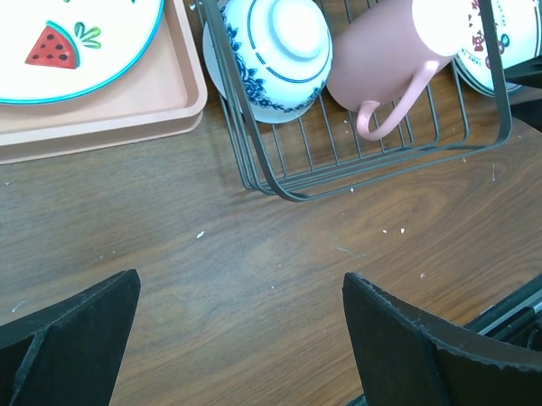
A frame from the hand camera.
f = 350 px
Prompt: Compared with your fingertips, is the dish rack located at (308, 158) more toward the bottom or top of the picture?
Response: Top.

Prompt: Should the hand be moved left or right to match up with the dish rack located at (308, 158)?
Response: Right.

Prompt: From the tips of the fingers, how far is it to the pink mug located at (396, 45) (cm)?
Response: ~22.8 centimeters.

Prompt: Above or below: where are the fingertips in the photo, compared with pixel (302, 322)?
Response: Above.

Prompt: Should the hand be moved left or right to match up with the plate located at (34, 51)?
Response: Left.

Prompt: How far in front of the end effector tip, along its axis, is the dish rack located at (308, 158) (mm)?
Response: ~197 millimeters.

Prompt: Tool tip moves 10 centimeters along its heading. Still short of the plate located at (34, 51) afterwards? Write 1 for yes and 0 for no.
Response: 1

